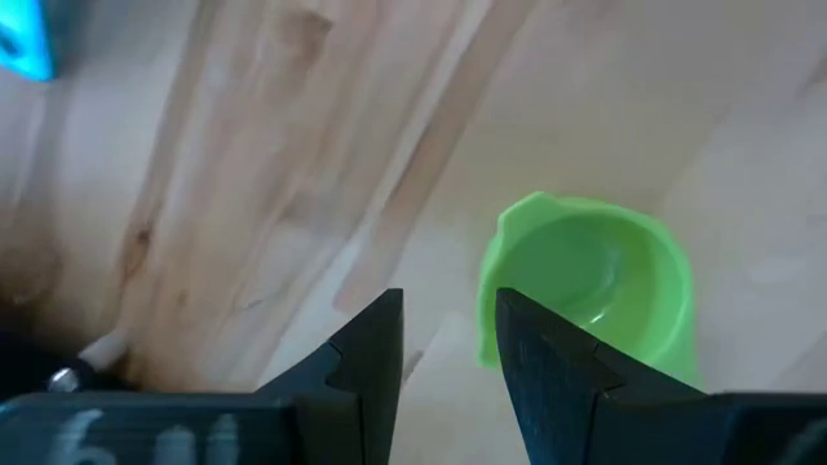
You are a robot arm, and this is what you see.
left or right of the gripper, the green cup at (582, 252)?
right
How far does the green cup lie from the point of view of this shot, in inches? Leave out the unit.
5.9
